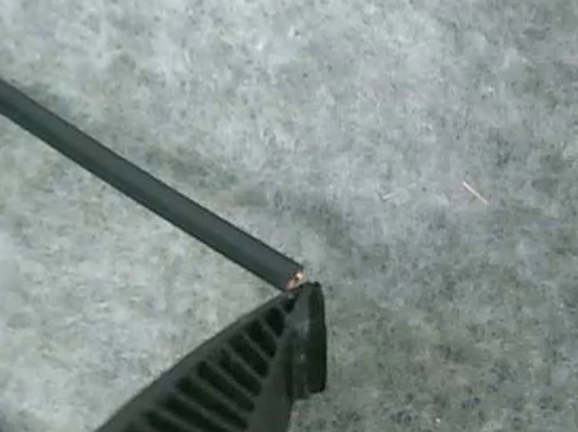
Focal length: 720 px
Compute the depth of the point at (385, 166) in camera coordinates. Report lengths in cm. As far as I can tell, the point at (385, 166) is 15.2cm from the camera.
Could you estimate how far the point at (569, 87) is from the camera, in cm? The distance between the lens and the point at (569, 87) is 15.9cm.
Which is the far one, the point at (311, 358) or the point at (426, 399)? When the point at (311, 358) and the point at (426, 399) are compared by camera distance, the farther is the point at (426, 399).
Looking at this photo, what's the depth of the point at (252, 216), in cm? The point at (252, 216) sits 14.8cm from the camera.
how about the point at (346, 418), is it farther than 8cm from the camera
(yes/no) Yes.
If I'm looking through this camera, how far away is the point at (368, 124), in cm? As far as I can tell, the point at (368, 124) is 15.3cm from the camera.
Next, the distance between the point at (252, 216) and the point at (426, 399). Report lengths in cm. Going straight from the point at (252, 216) to the point at (426, 399) covers 5.2cm.
